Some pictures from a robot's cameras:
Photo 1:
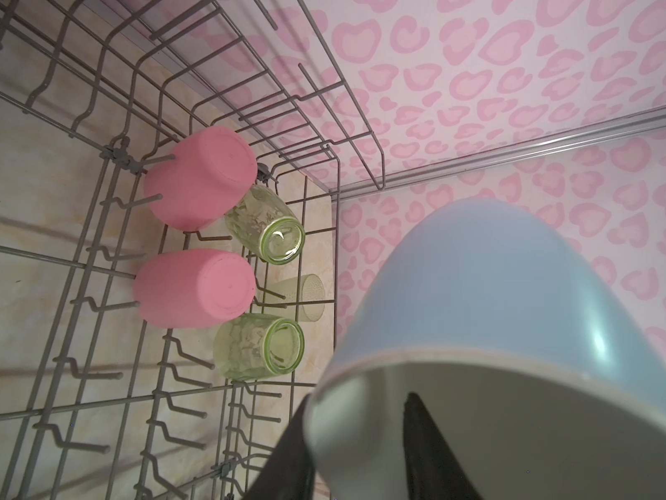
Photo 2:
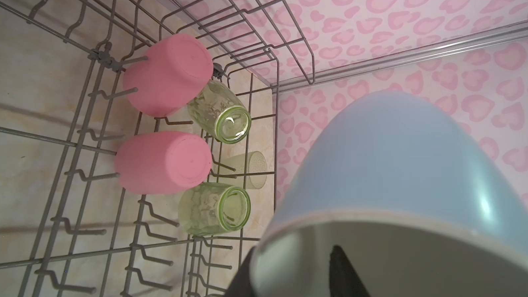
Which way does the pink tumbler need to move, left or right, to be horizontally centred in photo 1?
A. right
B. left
A. right
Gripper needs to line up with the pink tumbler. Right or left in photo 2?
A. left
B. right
A. left
